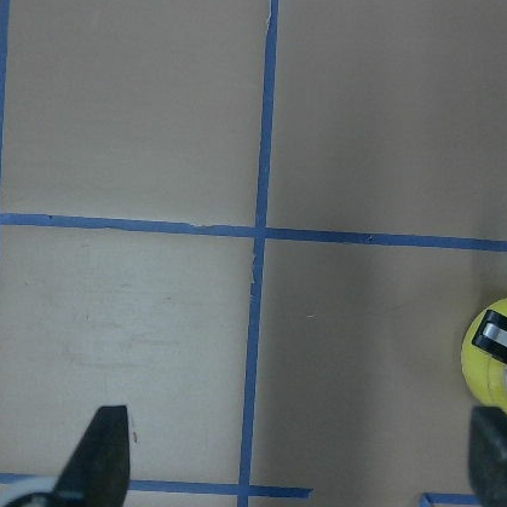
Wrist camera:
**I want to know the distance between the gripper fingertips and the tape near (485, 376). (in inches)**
Approx. 14.3 inches

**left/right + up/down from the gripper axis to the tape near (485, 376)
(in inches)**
Right 7.1 inches, down 4.3 inches

